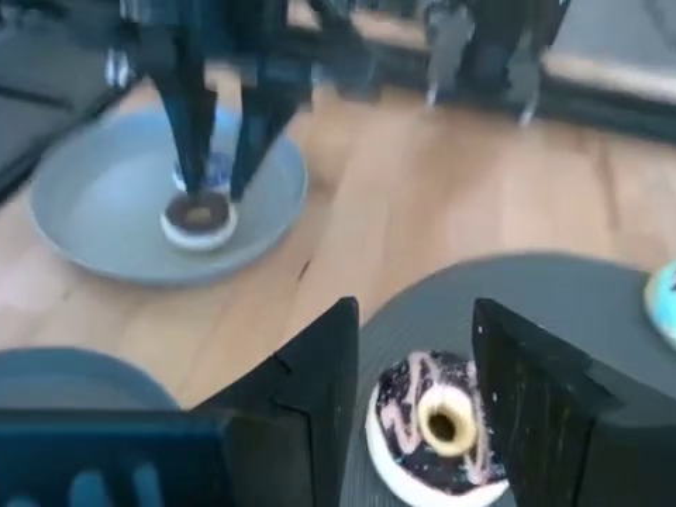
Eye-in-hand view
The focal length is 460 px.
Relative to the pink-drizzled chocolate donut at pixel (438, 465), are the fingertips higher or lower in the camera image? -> higher
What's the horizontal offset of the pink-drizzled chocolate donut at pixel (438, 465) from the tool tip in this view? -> 2.3cm to the right
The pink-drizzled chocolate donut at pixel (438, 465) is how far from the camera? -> 21.5cm
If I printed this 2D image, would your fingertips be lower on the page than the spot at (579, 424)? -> no
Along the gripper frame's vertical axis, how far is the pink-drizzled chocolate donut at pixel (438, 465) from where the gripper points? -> 11.3cm down
